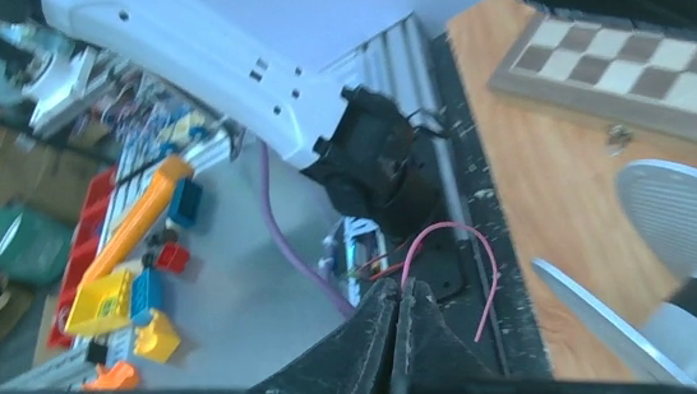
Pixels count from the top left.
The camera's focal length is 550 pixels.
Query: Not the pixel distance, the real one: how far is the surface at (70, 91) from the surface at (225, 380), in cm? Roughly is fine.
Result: 91
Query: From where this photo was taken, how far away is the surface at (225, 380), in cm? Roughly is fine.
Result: 58
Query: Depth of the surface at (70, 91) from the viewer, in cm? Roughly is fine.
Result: 125
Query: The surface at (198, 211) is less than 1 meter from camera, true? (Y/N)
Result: Y
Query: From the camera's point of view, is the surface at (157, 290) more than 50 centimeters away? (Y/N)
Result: Y
